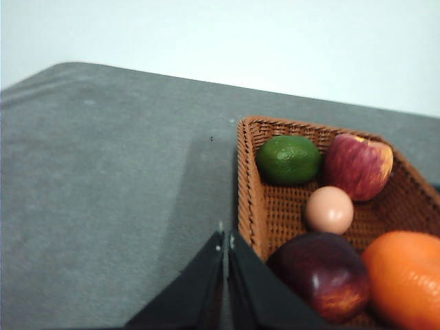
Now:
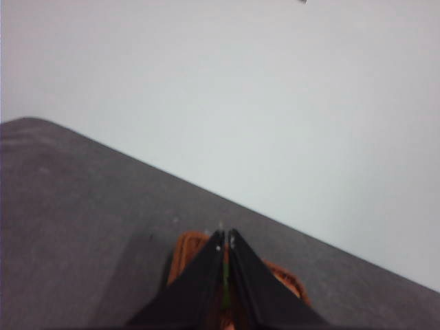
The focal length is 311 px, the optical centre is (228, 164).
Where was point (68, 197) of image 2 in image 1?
[119, 119]
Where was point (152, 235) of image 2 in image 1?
[212, 136]
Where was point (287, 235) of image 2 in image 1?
[357, 113]
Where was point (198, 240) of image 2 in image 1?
[260, 122]
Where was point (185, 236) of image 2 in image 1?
[244, 119]
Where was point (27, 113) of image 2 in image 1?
[59, 60]
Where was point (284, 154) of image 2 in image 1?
[335, 19]
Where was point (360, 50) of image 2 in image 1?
out of view
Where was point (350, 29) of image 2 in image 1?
out of view
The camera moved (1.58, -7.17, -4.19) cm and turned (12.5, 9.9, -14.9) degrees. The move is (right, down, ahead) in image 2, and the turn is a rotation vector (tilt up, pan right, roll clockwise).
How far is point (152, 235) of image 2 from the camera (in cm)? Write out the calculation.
In image 1: (212, 136)
Lens distortion: small
Without the rotation = (212, 136) rotated by (-12.5, -9.9, 14.9) degrees = (156, 193)
Parallax in y = 193 - 235 = -42 px
Pixels from centre = 193 - 164 = 29 px
Depth = (focal length * move down - pixels from centre * move ahead) / parallax = (311 * (-7.17) - 29 * (-4.19)) / (-42) = (-2229.87 - (-121.51)) / (-42) = -2108.36 / (-42) = 50.2 cm
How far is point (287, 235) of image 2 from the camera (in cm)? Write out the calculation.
In image 1: (357, 113)
Lens distortion: small
Without the rotation = (357, 113) rotated by (-12.5, -9.9, 14.9) degrees = (298, 208)
Parallax in y = 208 - 235 = -27 px
Pixels from centre = 208 - 164 = 44 px
Depth = (focal length * move down - pixels from centre * move ahead) / parallax = (311 * (-7.17) - 44 * (-4.19)) / (-27) = (-2229.87 - (-184.36)) / (-27) = -2045.51 / (-27) = 75.8 cm
